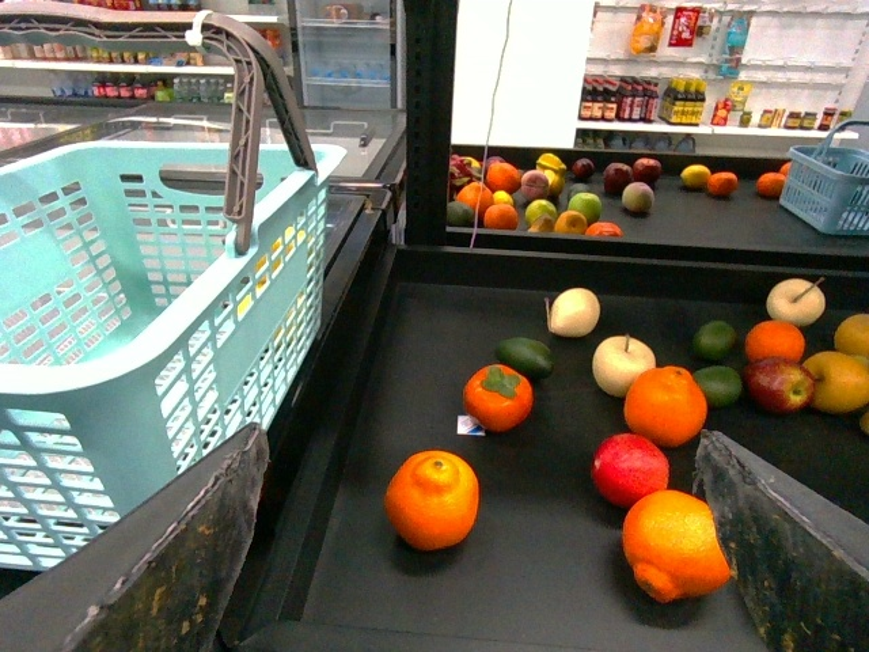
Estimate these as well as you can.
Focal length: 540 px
the round orange at (432, 492) grasp width: 4 inches.
